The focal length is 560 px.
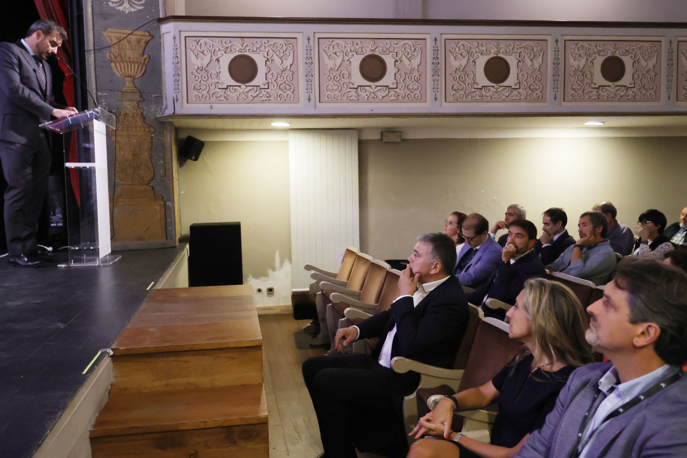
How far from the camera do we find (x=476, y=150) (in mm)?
6815

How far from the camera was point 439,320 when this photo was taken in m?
2.39

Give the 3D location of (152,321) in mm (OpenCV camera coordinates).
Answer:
(-858, 416, 2497)

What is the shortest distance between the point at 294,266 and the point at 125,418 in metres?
4.50

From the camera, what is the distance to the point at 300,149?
20.5 ft

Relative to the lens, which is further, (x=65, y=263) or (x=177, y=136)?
(x=177, y=136)

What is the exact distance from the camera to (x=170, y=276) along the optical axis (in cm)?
413

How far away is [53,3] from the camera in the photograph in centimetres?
513

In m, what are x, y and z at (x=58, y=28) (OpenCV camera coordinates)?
(-1.97, -1.38, 3.84)

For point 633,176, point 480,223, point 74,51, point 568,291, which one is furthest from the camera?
point 633,176

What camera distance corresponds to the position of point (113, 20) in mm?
5053

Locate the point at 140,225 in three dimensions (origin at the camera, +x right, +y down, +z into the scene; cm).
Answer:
(-189, -3, 518)

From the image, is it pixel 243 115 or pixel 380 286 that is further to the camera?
pixel 243 115

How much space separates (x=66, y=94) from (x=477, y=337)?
4.61m

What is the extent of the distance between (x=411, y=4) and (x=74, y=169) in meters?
4.24

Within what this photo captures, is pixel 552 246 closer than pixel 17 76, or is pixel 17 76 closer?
pixel 17 76

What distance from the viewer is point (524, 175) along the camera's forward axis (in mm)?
6910

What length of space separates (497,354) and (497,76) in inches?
159

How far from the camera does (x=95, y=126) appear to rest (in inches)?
147

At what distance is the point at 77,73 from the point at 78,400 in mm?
4339

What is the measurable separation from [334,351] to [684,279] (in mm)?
2935

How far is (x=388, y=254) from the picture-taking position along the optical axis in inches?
266

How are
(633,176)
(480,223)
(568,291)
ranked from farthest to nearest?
(633,176)
(480,223)
(568,291)
